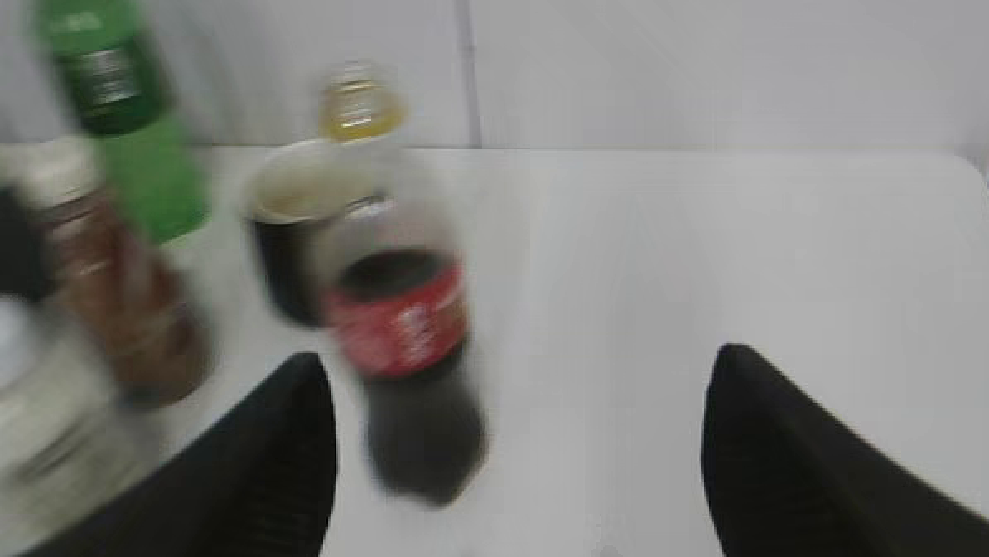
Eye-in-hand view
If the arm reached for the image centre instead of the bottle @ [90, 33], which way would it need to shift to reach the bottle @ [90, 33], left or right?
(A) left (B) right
(A)
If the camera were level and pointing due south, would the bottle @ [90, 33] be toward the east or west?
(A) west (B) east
(B)
